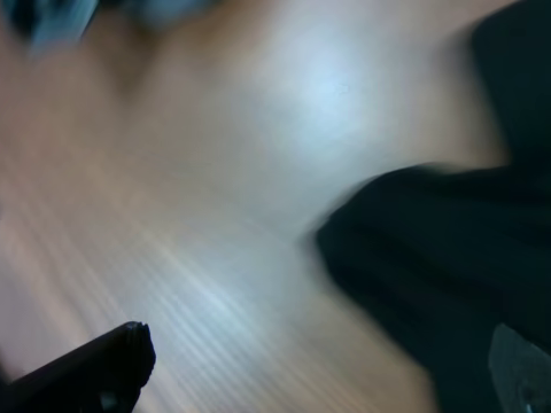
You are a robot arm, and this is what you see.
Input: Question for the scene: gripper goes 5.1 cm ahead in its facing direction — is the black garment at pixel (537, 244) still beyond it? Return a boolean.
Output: True
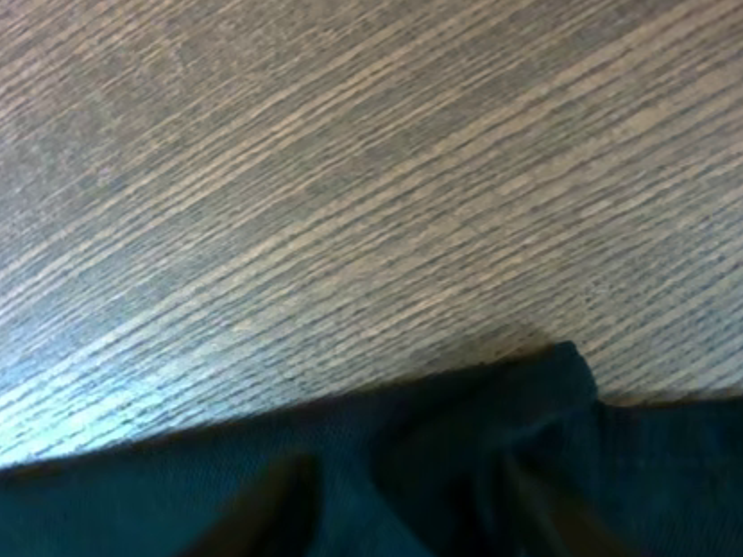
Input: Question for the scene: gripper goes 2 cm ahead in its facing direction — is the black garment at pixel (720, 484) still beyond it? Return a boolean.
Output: False
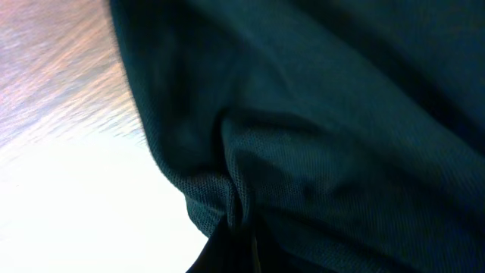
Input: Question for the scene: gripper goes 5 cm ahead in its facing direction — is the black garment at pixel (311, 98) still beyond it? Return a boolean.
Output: False
